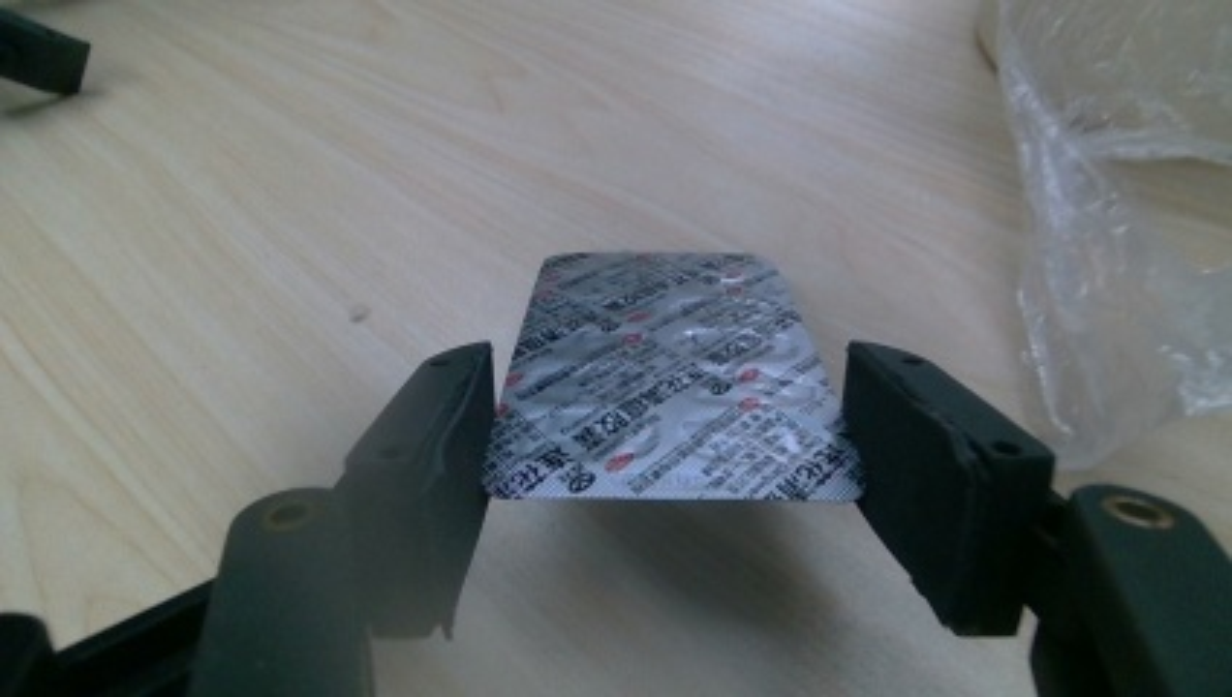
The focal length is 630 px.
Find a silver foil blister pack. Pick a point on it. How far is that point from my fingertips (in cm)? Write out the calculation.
Where the fingertips would meet: at (664, 384), depth ≈ 11.2 cm
Silver foil blister pack: at (669, 402), depth ≈ 9.3 cm
Forward = object depth − fingertip depth = 9.3 − 11.2 = -1.9 cm
Right of the fingertips ≈ -0.1 cm
Down from the fingertips ≈ 0.1 cm
Distance = √(forward² + right² + down²) = √((-1.9)² + (-0.1)² + 0.1²) = 1.9 cm
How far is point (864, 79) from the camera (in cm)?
21.8
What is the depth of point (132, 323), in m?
0.174
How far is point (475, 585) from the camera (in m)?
0.127
